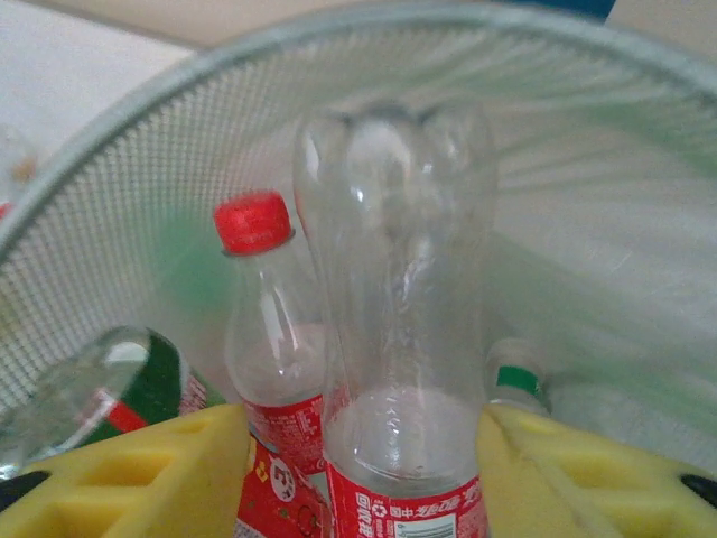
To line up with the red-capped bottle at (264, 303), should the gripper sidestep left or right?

Left.

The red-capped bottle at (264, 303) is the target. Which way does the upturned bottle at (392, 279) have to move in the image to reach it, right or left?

Left.

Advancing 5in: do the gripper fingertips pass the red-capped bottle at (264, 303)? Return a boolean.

True

